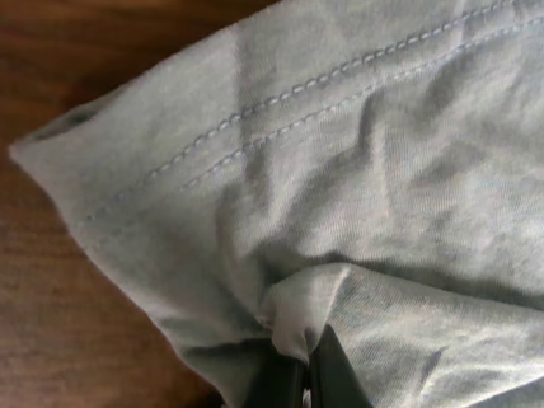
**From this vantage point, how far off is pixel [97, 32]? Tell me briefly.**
Around 8.0 cm.

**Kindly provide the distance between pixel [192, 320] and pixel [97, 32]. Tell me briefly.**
Roughly 6.3 cm in a straight line.

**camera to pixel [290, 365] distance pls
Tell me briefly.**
7.3 cm.

